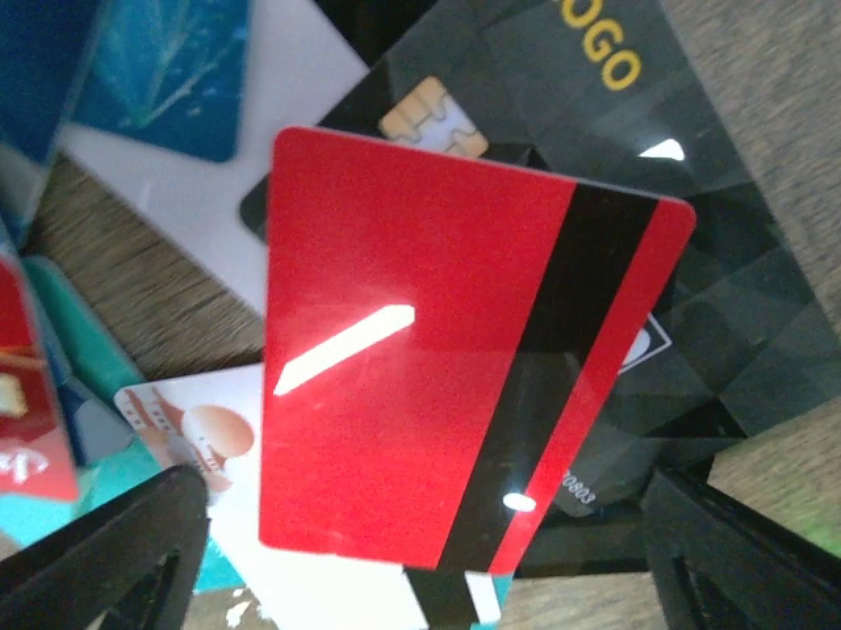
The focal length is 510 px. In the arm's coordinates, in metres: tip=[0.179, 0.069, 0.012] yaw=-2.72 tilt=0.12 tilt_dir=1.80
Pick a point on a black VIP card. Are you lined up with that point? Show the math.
Black VIP card: pixel (582, 88)
Going straight down, the gripper lands at: (426, 496)
Gap right in the picture ≈ 0.017 m
Gap up in the picture ≈ 0.070 m
Picture right, in the arm's axes = (cos(yaw), sin(yaw)) = (cos(-2.72), sin(-2.72)) = (-0.912, -0.409)
Picture up, in the arm's axes = (-sin(yaw), cos(yaw)) = (0.409, -0.912)
Move = gap right × picture right + gap up × picture up = 0.017 × (-0.912, -0.409) + 0.070 × (0.409, -0.912) = (0.013, -0.071) m
New position = tip + move = (0.179, 0.069) + (0.013, -0.071) = (0.192, -0.002) m
Length of the move = √(0.013² + (-0.071)²) = 0.072 m
Lined up (within 0.02 m)? 0.072 ≥ 0.02, so no
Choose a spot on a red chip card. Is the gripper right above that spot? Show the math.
Red chip card: pixel (460, 302)
Going straight down, the gripper lands at: (426, 496)
Gap right in the picture ≈ 0.005 m
Gap up in the picture ≈ 0.042 m
Picture right, in the arm's axes = (cos(yaw), sin(yaw)) = (cos(-2.72), sin(-2.72)) = (-0.912, -0.409)
Picture up, in the arm's axes = (-sin(yaw), cos(yaw)) = (0.409, -0.912)
Move = gap right × picture right + gap up × picture up = 0.005 × (-0.912, -0.409) + 0.042 × (0.409, -0.912) = (0.013, -0.040) m
New position = tip + move = (0.179, 0.069) + (0.013, -0.040) = (0.192, 0.029) m
Length of the move = √(0.013² + (-0.040)²) = 0.042 m
Lined up (within 0.02 m)? 0.042 ≥ 0.02, so no
